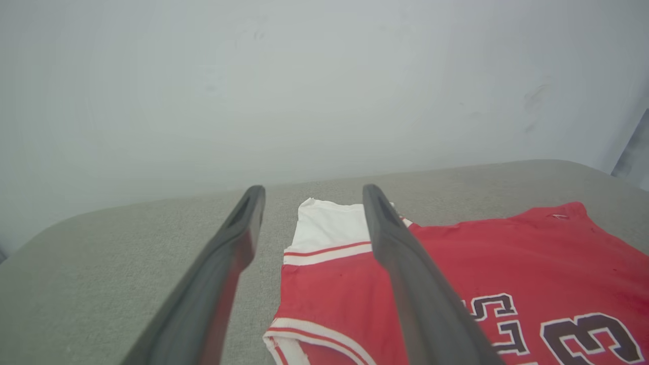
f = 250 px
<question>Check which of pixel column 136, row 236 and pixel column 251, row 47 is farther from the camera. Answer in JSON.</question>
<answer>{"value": "pixel column 251, row 47"}</answer>
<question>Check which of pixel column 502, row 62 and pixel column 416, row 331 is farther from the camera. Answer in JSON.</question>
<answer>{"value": "pixel column 502, row 62"}</answer>
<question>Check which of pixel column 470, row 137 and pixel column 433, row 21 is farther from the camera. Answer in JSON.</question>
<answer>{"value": "pixel column 470, row 137"}</answer>
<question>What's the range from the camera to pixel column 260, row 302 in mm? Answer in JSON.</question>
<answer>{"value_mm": 240}</answer>
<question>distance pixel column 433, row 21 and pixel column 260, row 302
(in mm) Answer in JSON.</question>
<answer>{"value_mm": 623}</answer>
